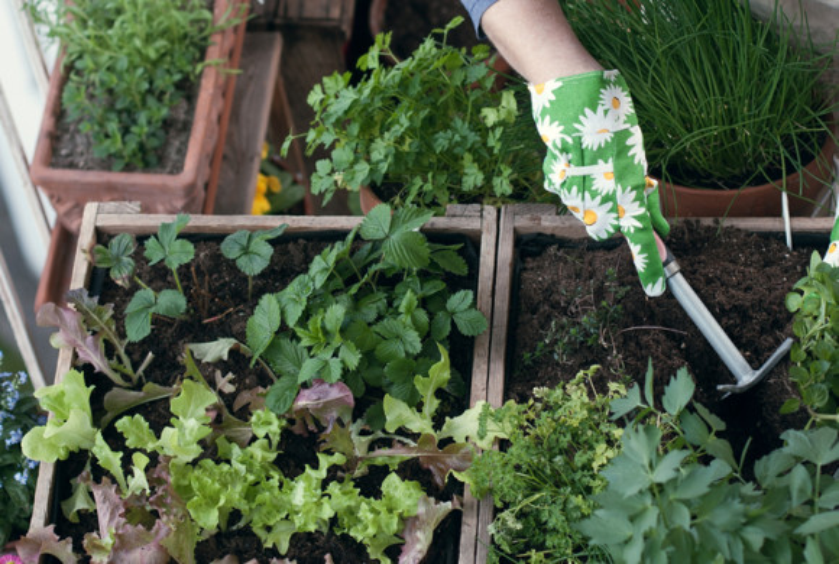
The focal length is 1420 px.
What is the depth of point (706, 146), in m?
1.386
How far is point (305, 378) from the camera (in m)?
1.254
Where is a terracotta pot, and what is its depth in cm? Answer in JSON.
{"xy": [752, 194], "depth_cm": 137.0}
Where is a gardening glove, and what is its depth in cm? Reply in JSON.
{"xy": [602, 164], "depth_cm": 122.5}
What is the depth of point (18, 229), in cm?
179.8
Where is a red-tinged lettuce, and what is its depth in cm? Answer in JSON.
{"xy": [88, 334], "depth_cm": 134.9}
